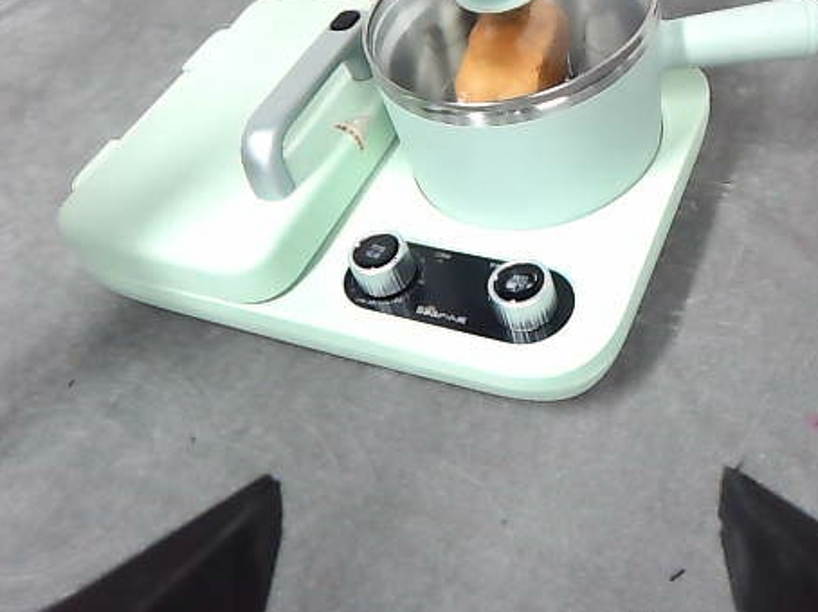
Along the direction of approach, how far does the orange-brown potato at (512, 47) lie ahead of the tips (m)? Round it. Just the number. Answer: 0.34
